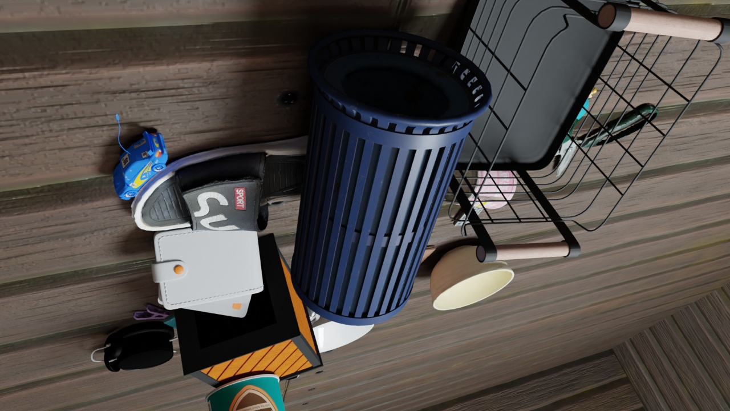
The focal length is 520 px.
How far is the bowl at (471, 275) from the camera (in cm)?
92.6
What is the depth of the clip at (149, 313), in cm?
74.4
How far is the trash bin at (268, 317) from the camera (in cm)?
70.9
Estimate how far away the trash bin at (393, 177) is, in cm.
47.1
